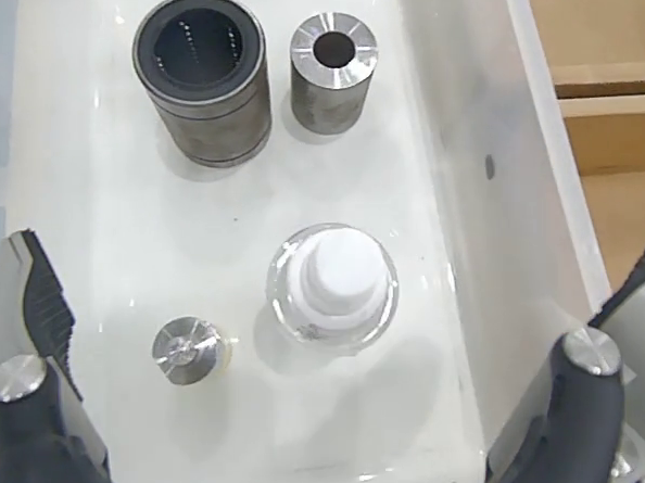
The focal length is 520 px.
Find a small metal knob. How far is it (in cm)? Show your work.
Pixel: (188, 347)
Edge pixels: (160, 368), (217, 330)
Size in the image = √((217 − 160)² + (368 − 330)²) = 69 px
Physical size ≈ 2.4 cm
Distance from the camera = focal length × physical size / size in the image = 520 × 2.4 / 69 = 18.1 cm
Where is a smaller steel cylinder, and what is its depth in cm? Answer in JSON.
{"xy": [331, 73], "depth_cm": 22.0}
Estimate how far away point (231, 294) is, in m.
0.245
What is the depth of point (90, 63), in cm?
27.3
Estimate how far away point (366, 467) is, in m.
0.229
